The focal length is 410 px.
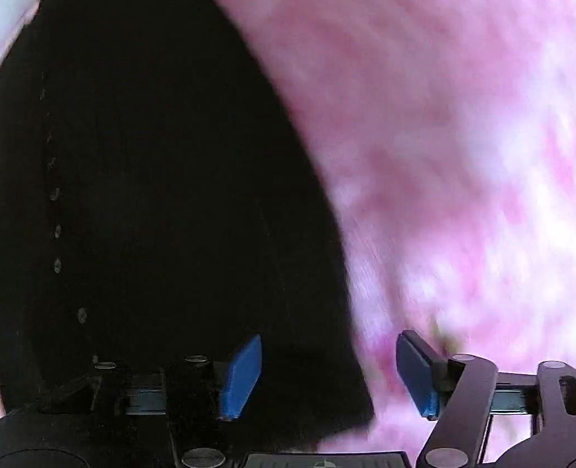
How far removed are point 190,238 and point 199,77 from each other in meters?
0.11

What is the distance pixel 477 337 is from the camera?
15.6 cm

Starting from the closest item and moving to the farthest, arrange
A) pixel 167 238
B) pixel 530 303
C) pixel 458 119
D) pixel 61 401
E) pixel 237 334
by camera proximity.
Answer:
pixel 61 401 → pixel 530 303 → pixel 458 119 → pixel 237 334 → pixel 167 238

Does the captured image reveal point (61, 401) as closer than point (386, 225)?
Yes

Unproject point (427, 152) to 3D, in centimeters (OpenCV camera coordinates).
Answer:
(6.4, -3.8, 18.2)

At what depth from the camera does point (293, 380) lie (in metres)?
0.19

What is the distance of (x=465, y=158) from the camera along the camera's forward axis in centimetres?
17.2

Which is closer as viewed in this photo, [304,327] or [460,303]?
[460,303]

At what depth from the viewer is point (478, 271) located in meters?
0.16

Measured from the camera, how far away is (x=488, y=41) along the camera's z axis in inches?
6.90

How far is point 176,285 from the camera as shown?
242 millimetres

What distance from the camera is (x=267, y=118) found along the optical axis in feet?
0.76

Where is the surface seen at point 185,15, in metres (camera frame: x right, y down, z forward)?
(-0.086, -0.175, 0.295)

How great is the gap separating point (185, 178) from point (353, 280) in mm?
128

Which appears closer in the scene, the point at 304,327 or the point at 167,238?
the point at 304,327

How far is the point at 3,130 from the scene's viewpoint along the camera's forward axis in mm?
444

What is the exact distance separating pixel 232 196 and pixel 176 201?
0.04 meters

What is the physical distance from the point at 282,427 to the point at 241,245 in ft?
0.32

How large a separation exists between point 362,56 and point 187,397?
0.635 feet

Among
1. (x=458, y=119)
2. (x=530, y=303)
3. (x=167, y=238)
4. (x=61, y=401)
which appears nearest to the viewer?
(x=61, y=401)

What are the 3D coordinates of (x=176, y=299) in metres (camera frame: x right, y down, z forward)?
(-0.067, 0.038, 0.240)

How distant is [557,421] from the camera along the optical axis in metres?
0.06

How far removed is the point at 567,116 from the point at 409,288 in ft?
0.36
